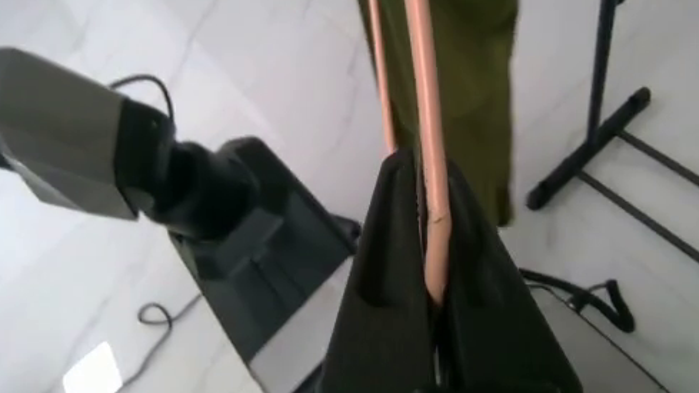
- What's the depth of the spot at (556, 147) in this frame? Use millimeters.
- About 1113 millimeters from the camera.
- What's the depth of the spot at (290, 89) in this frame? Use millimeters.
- About 1477 millimeters from the camera.
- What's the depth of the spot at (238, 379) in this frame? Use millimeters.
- About 1129 millimeters from the camera.
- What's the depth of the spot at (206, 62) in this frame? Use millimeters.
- About 1684 millimeters from the camera.
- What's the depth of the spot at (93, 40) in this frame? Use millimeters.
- About 2039 millimeters from the camera.
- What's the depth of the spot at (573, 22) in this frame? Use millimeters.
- About 1240 millimeters from the camera.
